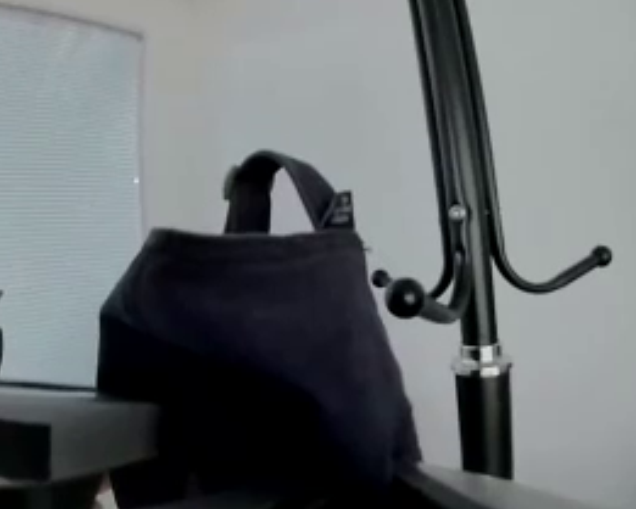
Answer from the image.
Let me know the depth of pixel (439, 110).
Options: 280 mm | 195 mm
280 mm
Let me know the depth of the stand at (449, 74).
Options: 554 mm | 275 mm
275 mm
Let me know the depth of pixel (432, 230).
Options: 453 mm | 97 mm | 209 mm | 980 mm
980 mm
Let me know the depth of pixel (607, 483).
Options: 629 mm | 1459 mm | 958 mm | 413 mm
629 mm
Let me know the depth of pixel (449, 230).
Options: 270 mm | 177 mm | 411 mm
270 mm
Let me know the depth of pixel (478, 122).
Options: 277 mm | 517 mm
277 mm
